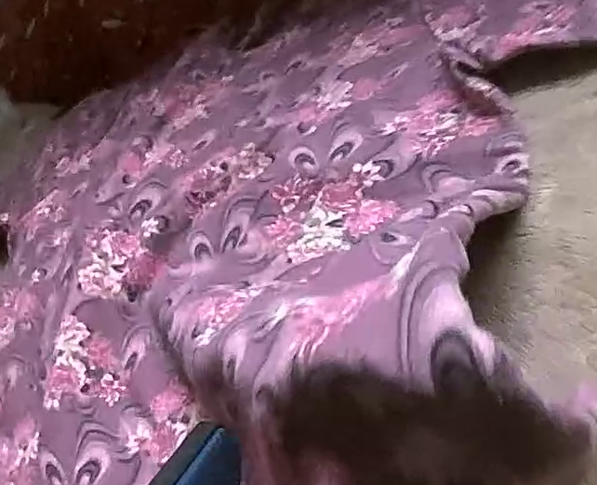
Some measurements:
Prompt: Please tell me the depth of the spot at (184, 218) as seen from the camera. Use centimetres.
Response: 34.4

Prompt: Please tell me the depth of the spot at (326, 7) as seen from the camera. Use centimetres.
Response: 46.6

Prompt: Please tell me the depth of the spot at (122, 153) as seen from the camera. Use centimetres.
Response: 45.8

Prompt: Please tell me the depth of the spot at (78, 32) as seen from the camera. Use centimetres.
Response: 72.4

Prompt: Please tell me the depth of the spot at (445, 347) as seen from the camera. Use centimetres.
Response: 10.3

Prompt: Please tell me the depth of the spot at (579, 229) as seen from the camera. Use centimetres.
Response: 20.2

